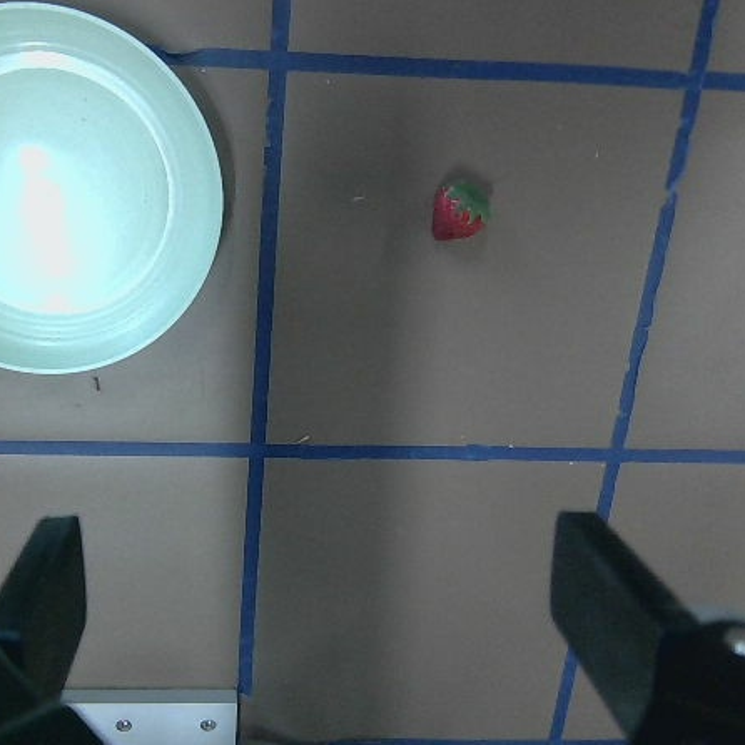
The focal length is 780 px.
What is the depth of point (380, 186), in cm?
44.9
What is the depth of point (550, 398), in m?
0.499
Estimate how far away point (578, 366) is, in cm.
49.3
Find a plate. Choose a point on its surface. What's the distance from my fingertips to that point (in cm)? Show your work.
Where the fingertips would meet: at (316, 531), depth ≈ 15.9 cm
Plate: at (37, 169), depth ≈ 43.1 cm
Ahead = object depth - fingertip depth = 43.1 - 15.9 = 27.2 cm
Right of the fingertips ≈ -13.4 cm
Down from the fingertips ≈ -13.4 cm
Distance = √(ahead² + right² + down²) = √(27.2² + (-13.4)² + (-13.4)²) = 33.2 cm
